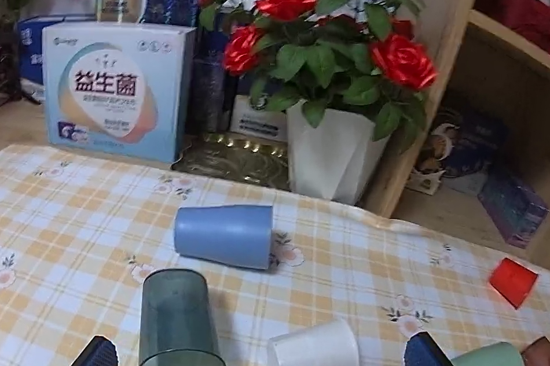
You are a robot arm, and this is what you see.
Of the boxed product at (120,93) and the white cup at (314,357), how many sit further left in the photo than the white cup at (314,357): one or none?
One
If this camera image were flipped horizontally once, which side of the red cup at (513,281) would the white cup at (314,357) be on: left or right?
Right
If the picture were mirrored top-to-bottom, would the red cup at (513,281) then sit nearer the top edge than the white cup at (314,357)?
No
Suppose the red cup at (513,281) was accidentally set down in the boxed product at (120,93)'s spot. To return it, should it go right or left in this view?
Right
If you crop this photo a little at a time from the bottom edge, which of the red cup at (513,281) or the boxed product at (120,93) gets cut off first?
The red cup
